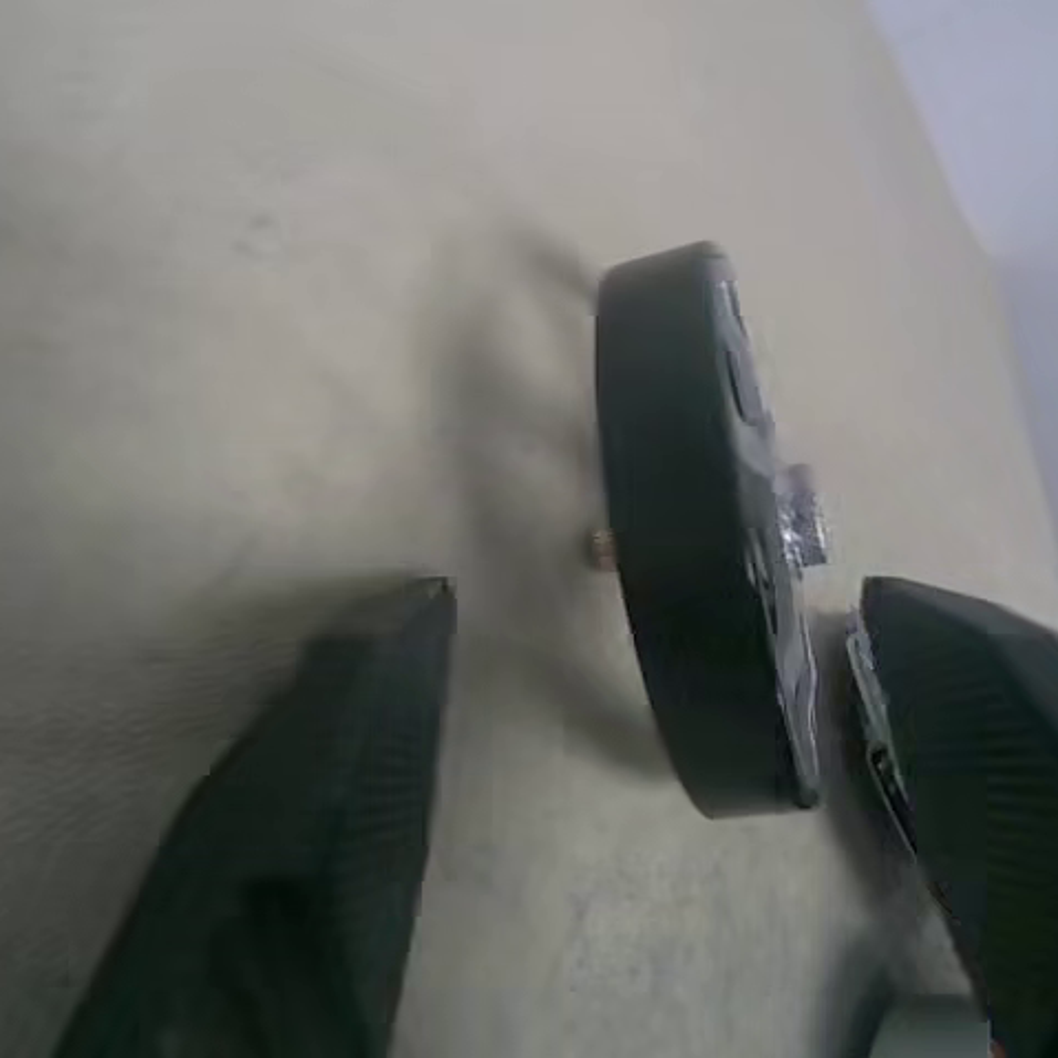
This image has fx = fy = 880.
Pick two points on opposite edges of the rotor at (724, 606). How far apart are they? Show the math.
True size ≈ 7.0 cm
Endpoints: (631, 260), (779, 808)
Size in the image = √((779 − 631)² + (808 − 260)²) = 568 px
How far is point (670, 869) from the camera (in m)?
0.129
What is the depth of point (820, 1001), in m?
0.156
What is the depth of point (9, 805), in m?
0.065
